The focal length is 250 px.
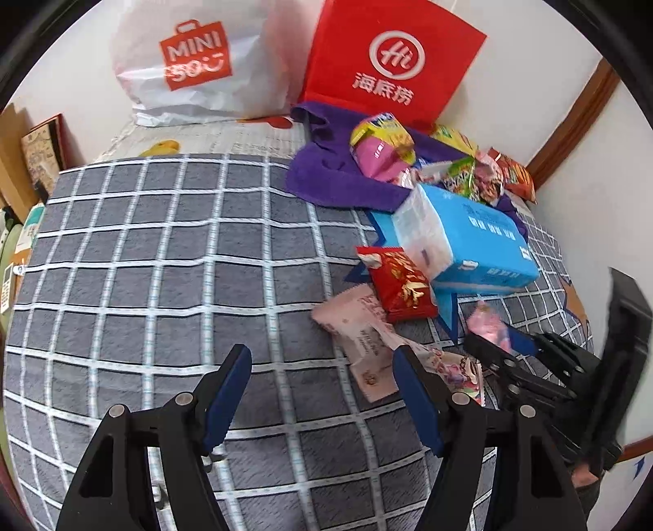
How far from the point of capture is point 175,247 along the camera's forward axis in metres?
0.167

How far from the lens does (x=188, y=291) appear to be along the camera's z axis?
154mm

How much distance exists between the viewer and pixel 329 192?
210 mm

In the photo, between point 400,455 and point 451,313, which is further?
point 451,313

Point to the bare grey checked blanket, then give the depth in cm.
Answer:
(163, 261), 15.8 cm

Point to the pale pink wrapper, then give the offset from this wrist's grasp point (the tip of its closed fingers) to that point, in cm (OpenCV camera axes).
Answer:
[359,326], offset (2.4, -0.7, 2.5)

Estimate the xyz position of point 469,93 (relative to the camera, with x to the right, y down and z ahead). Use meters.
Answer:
(0.320, -0.413, 0.355)

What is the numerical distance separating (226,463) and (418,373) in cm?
11.2

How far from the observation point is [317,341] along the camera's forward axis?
6.34 inches

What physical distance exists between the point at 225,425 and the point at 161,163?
0.794ft

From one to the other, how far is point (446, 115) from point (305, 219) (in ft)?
1.563

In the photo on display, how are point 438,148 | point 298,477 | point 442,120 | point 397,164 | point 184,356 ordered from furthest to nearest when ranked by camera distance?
1. point 442,120
2. point 438,148
3. point 397,164
4. point 184,356
5. point 298,477

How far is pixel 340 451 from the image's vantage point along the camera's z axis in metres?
0.122

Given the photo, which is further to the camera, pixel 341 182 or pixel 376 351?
pixel 341 182

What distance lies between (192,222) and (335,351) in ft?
0.492

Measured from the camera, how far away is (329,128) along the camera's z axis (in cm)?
32.0

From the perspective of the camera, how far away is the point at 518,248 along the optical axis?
7.87 inches

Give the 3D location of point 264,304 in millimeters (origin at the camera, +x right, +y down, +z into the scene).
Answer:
(-39, 14, 165)

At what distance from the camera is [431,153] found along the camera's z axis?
0.368m
